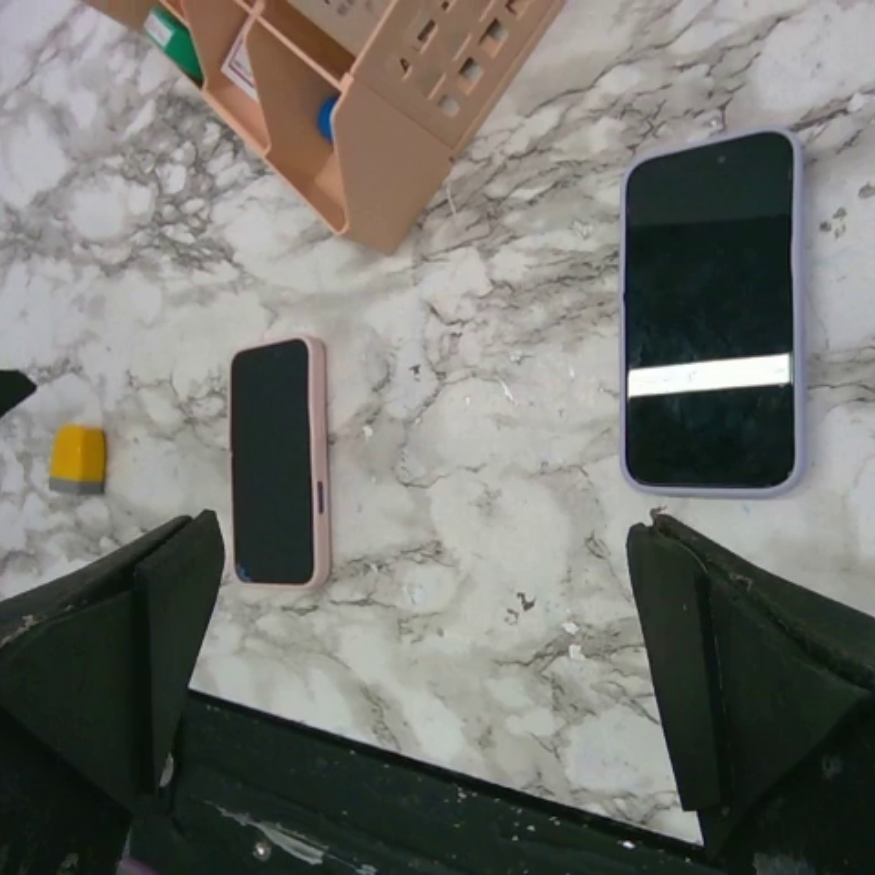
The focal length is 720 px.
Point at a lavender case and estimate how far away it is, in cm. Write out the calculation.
Pixel: (713, 310)
Edges: (710, 141), (714, 497)
Size in pixels = √((714 - 710)² + (497 - 141)²) = 356 px
True size ≈ 15.1 cm
Distance from the camera = focal length · true size / size in pixels = 720 · 15.1 / 356 = 30.5 cm
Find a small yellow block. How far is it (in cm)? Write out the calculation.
Pixel: (81, 456)
Edges: (78, 425), (78, 493)
Size in pixels = 493 - 425 = 68 px
True size ≈ 5.1 cm
Distance from the camera = focal length · true size / size in pixels = 720 · 5.1 / 68 = 54.0 cm
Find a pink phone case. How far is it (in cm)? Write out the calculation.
Pixel: (276, 460)
Edges: (277, 342), (282, 586)
Size in pixels = √((282 - 277)² + (586 - 342)²) = 244 px
True size ≈ 14.7 cm
Distance from the camera = focal length · true size / size in pixels = 720 · 14.7 / 244 = 43.4 cm
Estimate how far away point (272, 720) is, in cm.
44.3
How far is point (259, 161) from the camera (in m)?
0.469
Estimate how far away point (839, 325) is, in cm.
28.4
